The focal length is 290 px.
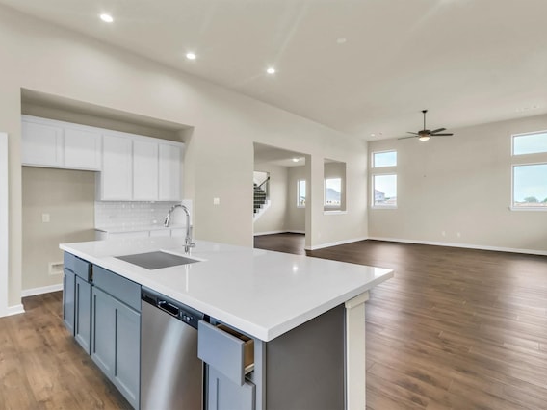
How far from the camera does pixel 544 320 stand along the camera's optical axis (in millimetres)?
3117

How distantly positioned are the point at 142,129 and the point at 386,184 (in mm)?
7698

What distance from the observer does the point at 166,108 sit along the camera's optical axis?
4.63m

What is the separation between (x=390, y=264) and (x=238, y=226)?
3.19 m

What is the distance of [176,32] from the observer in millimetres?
3689

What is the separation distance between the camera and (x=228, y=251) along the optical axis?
2.33 metres

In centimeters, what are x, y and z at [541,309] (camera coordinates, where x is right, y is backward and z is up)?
(317, -342, -123)

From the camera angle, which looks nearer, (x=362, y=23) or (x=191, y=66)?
(x=362, y=23)

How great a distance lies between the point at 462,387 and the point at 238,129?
16.5 ft

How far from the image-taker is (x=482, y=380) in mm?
2081

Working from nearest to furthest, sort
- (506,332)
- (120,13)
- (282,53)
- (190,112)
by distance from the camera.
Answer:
(506,332) < (120,13) < (282,53) < (190,112)

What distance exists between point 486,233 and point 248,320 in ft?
29.3

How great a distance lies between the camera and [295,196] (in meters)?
12.5

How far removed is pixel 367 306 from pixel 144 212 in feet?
12.7

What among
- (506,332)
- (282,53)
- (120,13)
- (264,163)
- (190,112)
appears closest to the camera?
(506,332)

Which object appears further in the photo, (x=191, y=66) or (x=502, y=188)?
(x=502, y=188)

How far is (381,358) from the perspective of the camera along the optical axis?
238 cm

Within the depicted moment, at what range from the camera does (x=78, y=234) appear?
4369 millimetres

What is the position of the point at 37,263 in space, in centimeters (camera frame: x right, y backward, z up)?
(-327, -404, -81)

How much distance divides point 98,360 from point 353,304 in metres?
1.82

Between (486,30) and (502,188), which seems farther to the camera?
(502,188)

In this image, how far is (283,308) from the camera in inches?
43.1

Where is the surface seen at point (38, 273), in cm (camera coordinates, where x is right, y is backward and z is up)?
(-327, -405, -96)
